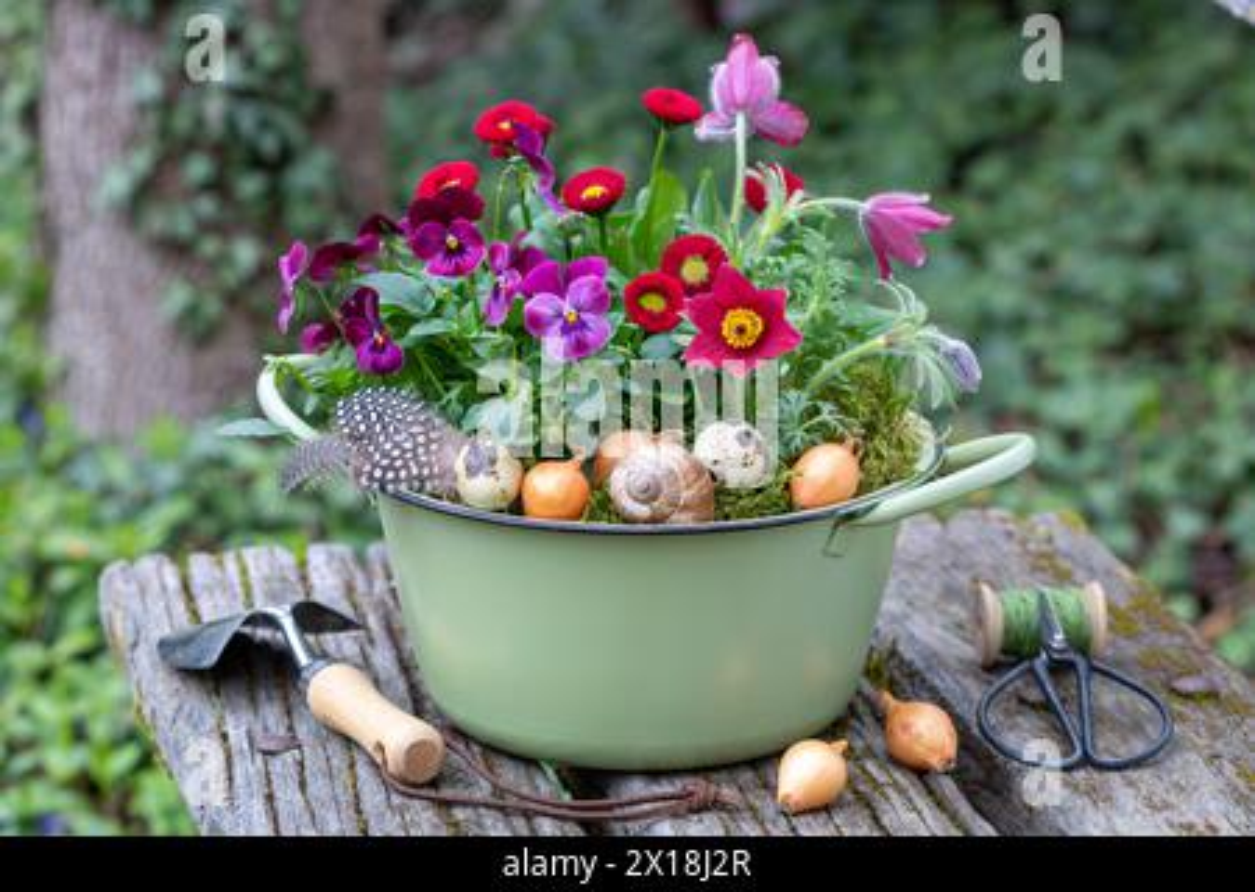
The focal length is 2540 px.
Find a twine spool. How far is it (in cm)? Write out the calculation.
Position in the image: (1024, 623)
Edge pixels: (977, 625), (1105, 614)
Size in the image = √((1105 − 977)² + (625 − 614)²) = 128 px
Actual size ≈ 5.9 cm
Depth = focal length × actual size / size in the image = 2540 × 5.9 / 128 = 117.1 cm
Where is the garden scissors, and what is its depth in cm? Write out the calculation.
Position in the image: (1083, 714)
Edge pixels: (1016, 667), (1158, 754)
Size in the image = √((1158 − 1016)² + (754 − 667)²) = 167 px
Actual size ≈ 7.4 cm
Depth = focal length × actual size / size in the image = 2540 × 7.4 / 167 = 112.6 cm
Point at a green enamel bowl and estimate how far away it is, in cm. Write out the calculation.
Position in the image: (653, 614)
Edge pixels: (414, 636), (1027, 464)
Size in the image = √((1027 − 414)² + (636 − 464)²) = 637 px
Actual size ≈ 26.3 cm
Depth = focal length × actual size / size in the image = 2540 × 26.3 / 637 = 104.9 cm
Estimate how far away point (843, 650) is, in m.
1.090
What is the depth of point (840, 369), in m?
1.082
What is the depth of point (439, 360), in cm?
108.1
